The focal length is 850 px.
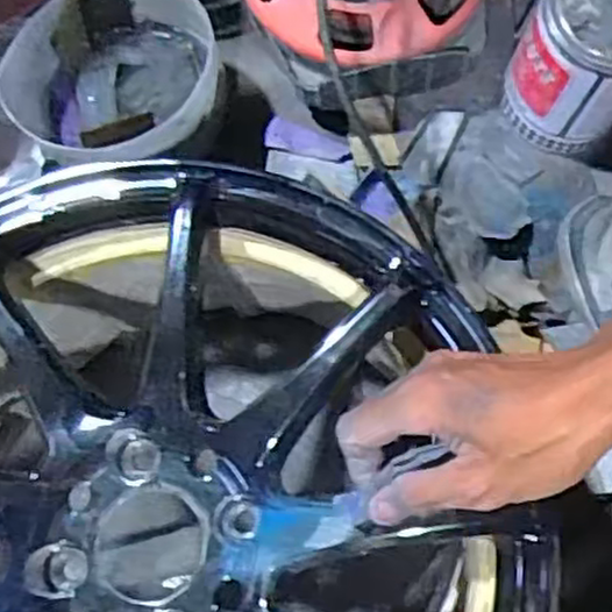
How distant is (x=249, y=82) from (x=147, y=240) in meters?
0.25

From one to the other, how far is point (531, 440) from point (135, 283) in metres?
0.32

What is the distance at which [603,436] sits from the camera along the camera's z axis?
35.6 centimetres

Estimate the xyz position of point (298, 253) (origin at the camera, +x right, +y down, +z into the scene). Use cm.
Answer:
(-0.4, -3.3, 52.7)

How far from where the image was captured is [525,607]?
1.441 ft

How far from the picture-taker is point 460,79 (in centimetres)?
70.4

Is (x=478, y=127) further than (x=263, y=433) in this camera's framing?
Yes

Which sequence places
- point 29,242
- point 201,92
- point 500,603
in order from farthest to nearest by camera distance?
1. point 201,92
2. point 29,242
3. point 500,603

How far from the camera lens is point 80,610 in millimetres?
477

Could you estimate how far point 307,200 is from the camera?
505 mm

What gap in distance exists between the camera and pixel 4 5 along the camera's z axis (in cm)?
76.3

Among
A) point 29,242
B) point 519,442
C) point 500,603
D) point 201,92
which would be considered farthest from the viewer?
point 201,92

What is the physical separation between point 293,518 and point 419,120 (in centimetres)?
39.2

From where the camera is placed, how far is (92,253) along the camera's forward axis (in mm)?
547

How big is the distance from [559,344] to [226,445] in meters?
0.30

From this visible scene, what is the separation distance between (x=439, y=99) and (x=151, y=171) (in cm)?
30.5

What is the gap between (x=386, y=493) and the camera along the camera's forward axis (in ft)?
1.38

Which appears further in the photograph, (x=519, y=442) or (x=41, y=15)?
(x=41, y=15)

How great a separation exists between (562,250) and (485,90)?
16.1cm

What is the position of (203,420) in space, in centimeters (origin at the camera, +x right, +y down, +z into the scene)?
(-5.7, 6.4, 48.2)

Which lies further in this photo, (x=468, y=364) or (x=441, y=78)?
(x=441, y=78)

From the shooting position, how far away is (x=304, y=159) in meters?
0.70

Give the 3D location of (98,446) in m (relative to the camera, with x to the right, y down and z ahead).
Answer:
(-0.116, 0.079, 0.494)
